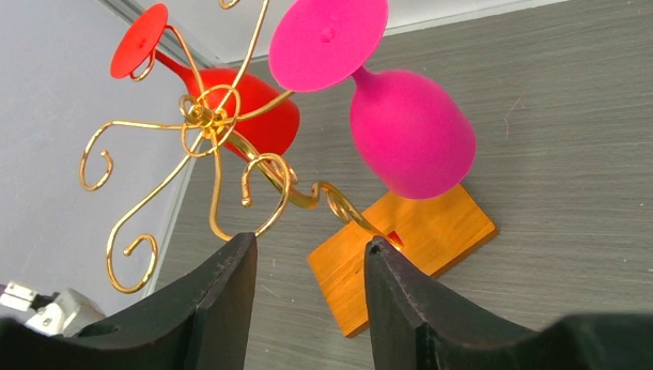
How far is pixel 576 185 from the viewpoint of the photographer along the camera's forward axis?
1.596ft

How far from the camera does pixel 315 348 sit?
572 mm

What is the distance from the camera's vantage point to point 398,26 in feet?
2.372

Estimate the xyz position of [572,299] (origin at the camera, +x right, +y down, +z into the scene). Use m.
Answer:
(0.237, 0.111, 0.448)

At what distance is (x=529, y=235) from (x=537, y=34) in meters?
0.260

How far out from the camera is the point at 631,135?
478 mm

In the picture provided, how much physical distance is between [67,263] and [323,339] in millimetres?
455

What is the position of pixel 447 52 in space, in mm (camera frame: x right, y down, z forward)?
(166, -181, 640)

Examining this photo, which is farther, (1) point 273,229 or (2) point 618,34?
(1) point 273,229

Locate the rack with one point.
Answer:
[211, 130]

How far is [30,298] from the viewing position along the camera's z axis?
0.987 feet

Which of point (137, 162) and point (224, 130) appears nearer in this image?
point (224, 130)

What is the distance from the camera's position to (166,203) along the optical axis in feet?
2.760

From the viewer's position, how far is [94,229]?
0.778 metres

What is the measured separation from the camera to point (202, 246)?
0.748 metres

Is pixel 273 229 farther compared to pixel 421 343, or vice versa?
pixel 273 229

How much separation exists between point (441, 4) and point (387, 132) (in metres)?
0.439
